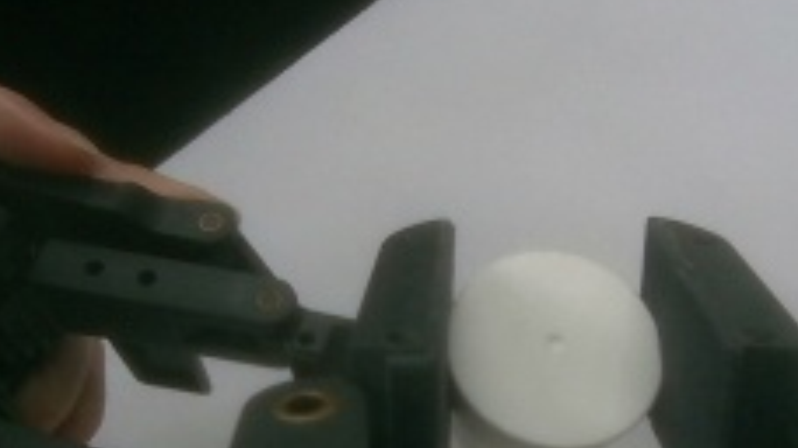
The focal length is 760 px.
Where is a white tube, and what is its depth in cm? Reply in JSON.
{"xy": [558, 372], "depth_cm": 8.5}
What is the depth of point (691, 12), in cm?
35.4
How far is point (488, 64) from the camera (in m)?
0.395
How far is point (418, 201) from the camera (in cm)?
33.1
